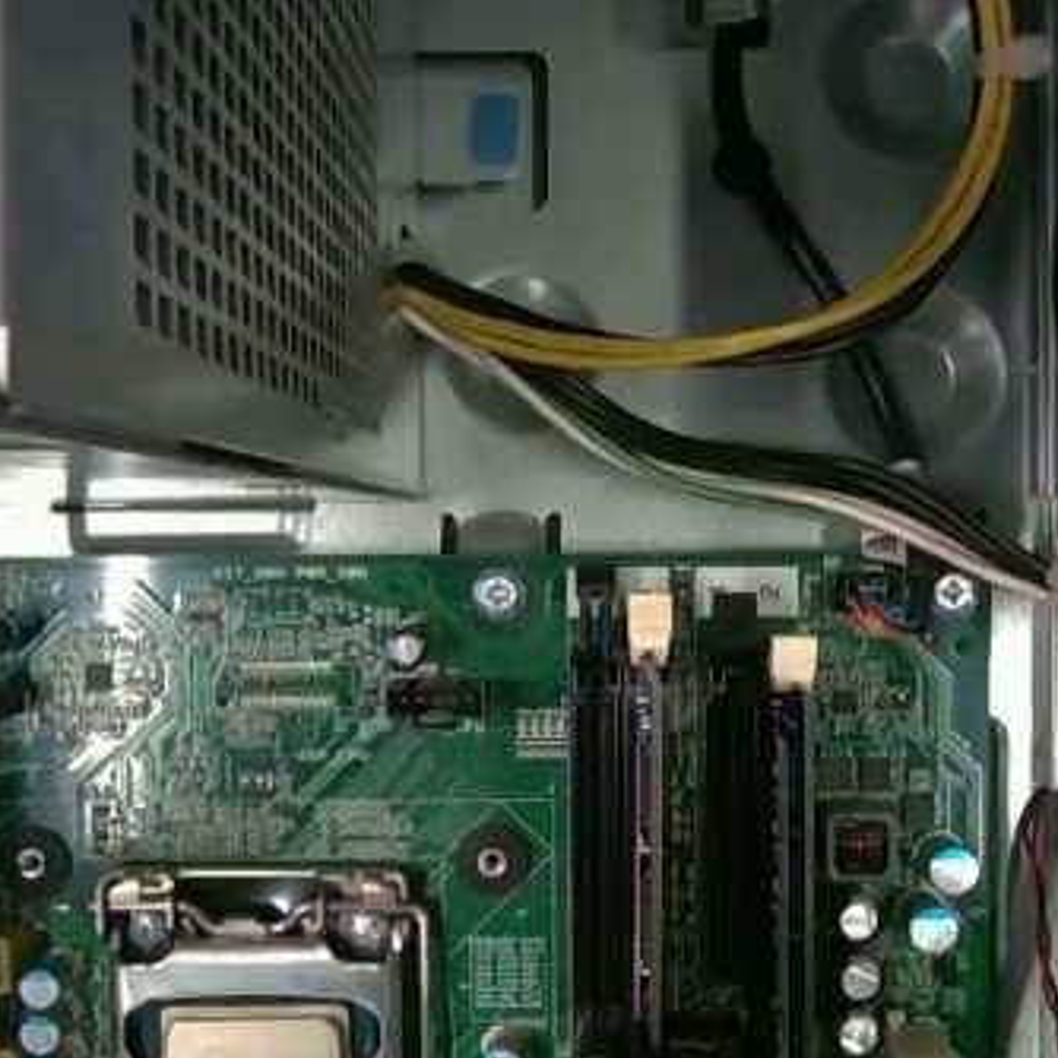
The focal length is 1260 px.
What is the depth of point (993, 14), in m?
0.147
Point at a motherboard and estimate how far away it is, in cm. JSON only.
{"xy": [26, 904], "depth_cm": 20.3}
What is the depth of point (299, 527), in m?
0.206
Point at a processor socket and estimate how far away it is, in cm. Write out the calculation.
Position in the image: (274, 989)
Endpoints: (115, 1057), (419, 1037)
Span in pixels = sqrt((419 - 115)^2 + (1057 - 1037)^2) = 305 px
True span ≈ 4.8 cm
Depth = focal length * true span / span in pixels = 1260 * 4.8 / 305 = 19.8 cm
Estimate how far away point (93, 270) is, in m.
0.072
